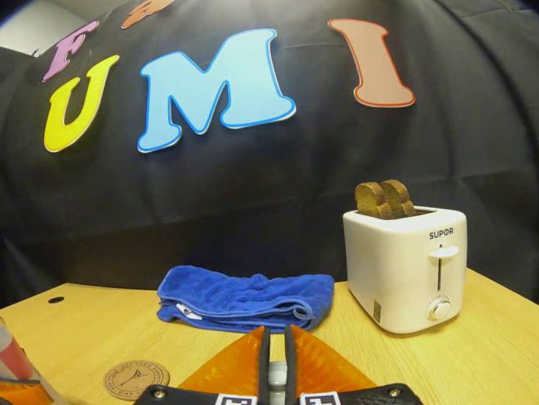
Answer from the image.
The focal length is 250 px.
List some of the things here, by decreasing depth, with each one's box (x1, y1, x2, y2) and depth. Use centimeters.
- blue letter: [138, 29, 296, 153], 41.7 cm
- blue towel: [157, 265, 334, 333], 40.6 cm
- white toaster: [343, 206, 467, 333], 23.8 cm
- round brown coaster: [104, 360, 169, 401], 19.3 cm

